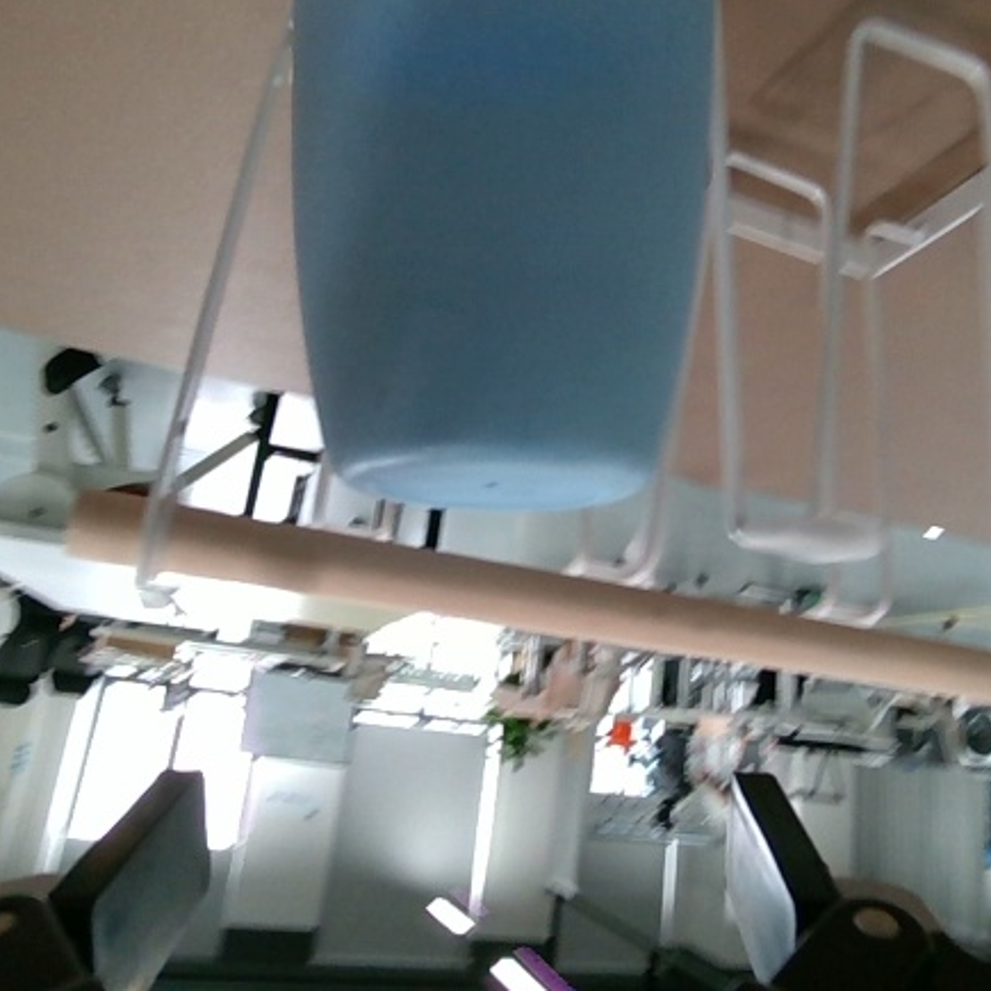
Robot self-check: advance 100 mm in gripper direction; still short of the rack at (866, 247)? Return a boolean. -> true
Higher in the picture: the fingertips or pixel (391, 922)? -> the fingertips
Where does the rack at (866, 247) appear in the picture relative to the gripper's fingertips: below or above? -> above
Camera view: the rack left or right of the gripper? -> right
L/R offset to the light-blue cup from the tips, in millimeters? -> 6 right
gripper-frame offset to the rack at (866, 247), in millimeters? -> 139 right; 126 up; 183 forward
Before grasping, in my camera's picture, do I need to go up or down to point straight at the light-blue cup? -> up
